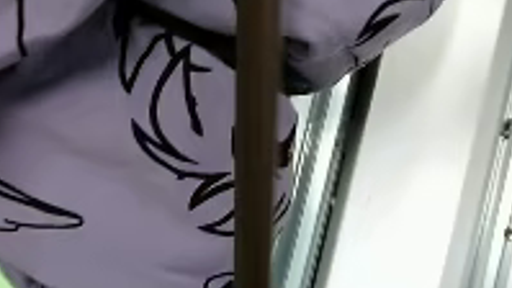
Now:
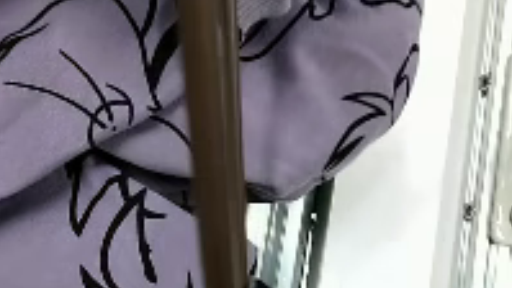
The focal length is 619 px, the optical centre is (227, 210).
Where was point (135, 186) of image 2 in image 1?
[180, 43]
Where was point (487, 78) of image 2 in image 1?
out of view
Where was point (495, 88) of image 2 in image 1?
out of view
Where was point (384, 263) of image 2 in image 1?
[418, 167]
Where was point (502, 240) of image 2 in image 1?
out of view
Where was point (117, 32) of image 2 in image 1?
out of view
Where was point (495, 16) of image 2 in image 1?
out of view
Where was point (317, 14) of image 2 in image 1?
out of view
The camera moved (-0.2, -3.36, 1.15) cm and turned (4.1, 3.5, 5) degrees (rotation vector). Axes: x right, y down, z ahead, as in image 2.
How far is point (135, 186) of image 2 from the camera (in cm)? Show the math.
Match in image 1: (180, 43)
Lens distortion: small
Corrected for the turn = (180, 43) rotated by (-4.1, -3.5, -5) degrees = (130, 95)
Shift in y = 95 - 186 = -91 px
Pixels from centre = 95 - 210 = -115 px
Depth = (focal length × move down - pixels from centre × move ahead) / shift = (619 × (-3.36) - (-115) × 1.15) / (-91) = (-2079.84 - (-132.25)) / (-91) = -1947.59 / (-91) = 21.4 cm
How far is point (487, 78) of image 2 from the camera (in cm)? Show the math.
Match in image 1: out of view, so can't triangulate
Depth by eye ≈ 32.2 cm
